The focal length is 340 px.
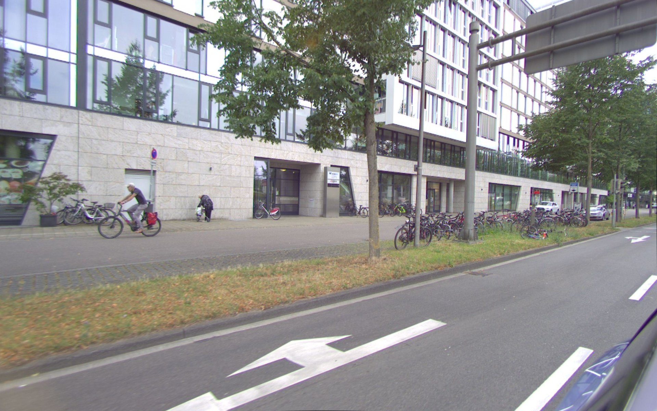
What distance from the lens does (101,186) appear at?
15.5 metres

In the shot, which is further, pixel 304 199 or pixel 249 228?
pixel 304 199

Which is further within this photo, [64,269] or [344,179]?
[344,179]

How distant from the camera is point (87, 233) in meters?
12.2

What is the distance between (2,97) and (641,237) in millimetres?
27523

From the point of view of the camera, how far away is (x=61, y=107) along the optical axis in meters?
14.5

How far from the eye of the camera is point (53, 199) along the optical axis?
1308 centimetres

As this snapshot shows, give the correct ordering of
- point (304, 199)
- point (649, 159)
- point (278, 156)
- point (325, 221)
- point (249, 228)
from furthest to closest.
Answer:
point (649, 159), point (304, 199), point (278, 156), point (325, 221), point (249, 228)

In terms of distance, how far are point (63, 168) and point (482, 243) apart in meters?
16.9

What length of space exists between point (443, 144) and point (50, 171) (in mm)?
33841

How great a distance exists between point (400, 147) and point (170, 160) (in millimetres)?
23331

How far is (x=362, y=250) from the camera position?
972 centimetres

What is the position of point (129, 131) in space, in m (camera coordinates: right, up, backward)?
(-9.24, 3.22, -16.16)

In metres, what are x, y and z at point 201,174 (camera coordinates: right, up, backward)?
(-6.66, 1.42, -18.40)

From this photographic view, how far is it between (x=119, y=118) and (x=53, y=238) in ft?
22.6

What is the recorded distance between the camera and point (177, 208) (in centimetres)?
1764

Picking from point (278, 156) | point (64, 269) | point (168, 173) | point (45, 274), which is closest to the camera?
point (45, 274)

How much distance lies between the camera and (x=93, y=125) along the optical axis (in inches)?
599

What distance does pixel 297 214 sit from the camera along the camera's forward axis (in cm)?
2516

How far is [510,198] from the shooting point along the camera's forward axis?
46.2 m

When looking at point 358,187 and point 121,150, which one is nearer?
point 121,150

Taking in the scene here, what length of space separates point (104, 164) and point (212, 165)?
5.08 metres

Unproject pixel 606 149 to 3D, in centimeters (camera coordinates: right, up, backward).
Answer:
(2150, 385, -2588)
